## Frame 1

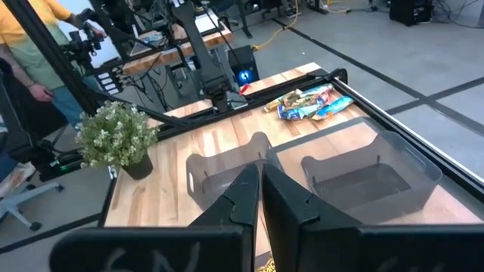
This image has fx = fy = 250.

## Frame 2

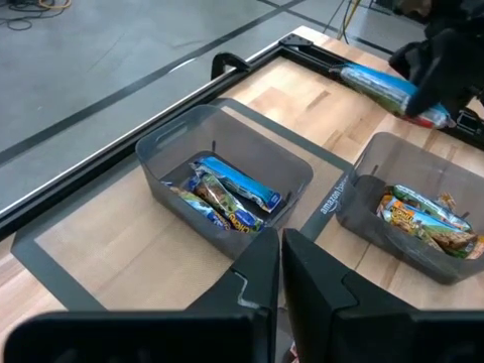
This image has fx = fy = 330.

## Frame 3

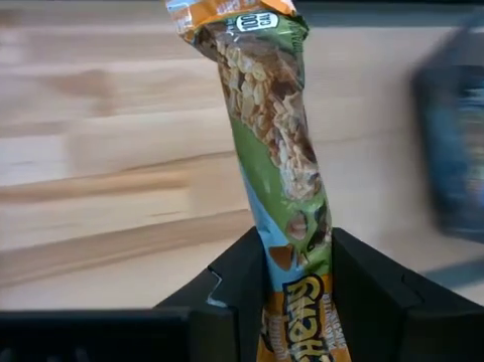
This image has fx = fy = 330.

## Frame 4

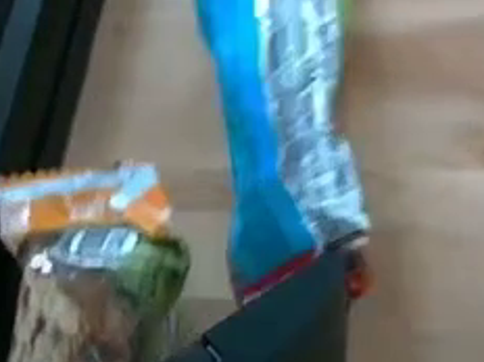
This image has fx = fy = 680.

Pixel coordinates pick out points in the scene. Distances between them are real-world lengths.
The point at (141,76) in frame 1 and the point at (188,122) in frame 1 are 1.11 m apart.
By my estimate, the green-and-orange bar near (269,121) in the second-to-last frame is 0.08 m from the camera.
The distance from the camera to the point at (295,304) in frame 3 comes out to 0.09 m.
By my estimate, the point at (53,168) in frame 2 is 1.56 m from the camera.
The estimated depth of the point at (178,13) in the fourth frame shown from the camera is 0.18 m.
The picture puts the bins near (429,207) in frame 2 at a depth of 0.44 m.
